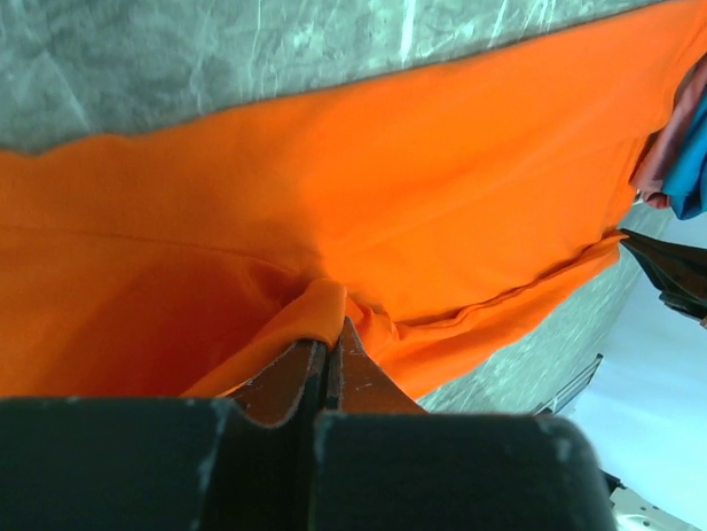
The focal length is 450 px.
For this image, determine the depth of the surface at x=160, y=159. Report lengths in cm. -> 13.6cm
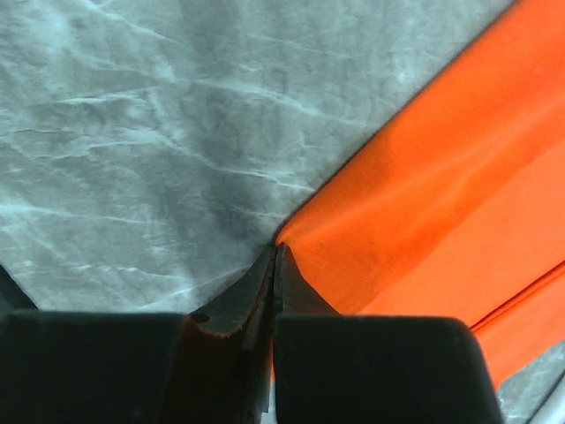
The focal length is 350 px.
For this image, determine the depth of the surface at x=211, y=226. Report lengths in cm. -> 13.5cm
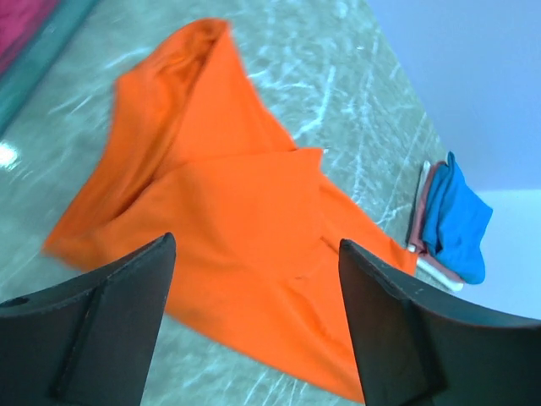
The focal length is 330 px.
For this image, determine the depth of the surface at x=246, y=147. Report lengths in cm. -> 34.8cm
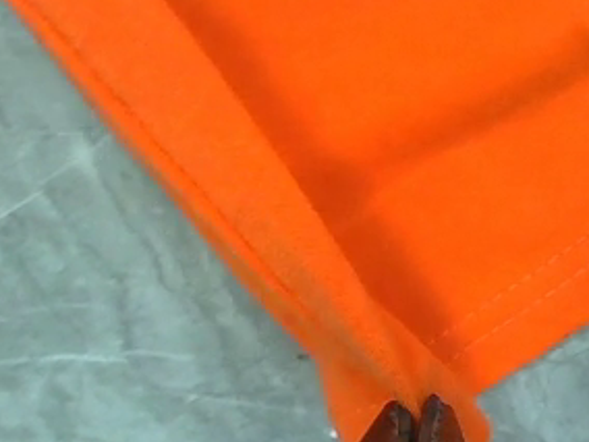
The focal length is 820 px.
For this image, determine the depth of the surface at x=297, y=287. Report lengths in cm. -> 14.0cm
